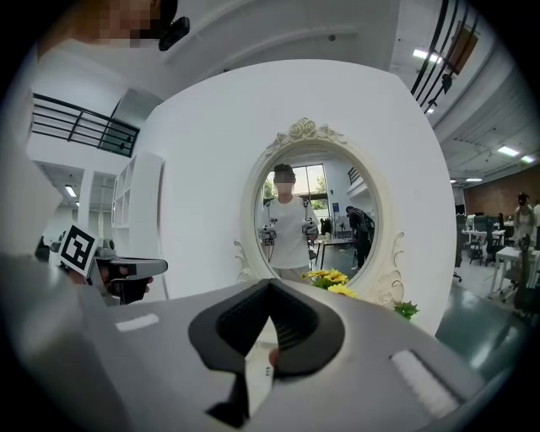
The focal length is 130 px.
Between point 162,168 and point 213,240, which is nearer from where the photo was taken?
point 213,240

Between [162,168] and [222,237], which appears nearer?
[222,237]

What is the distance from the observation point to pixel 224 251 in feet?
2.06

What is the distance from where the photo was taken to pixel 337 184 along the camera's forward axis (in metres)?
0.42

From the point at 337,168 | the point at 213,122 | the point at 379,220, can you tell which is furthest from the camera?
the point at 213,122

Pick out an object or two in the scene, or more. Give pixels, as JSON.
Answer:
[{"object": "mirror", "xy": [310, 222]}]

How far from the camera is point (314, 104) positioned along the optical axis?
449 millimetres

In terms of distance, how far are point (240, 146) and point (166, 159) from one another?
2.972 ft

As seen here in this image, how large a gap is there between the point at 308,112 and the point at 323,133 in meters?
0.17

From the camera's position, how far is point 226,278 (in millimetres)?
619

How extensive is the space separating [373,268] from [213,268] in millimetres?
741

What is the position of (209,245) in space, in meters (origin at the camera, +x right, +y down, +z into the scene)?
(-0.333, 0.172, 0.670)

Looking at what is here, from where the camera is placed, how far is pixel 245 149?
21.82 inches

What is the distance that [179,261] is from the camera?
2.585ft

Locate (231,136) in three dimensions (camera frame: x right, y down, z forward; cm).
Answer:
(-19.8, -42.2, 59.9)

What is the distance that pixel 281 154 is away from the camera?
46.7 cm

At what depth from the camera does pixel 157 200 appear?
2.989ft

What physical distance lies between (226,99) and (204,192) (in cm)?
65.6
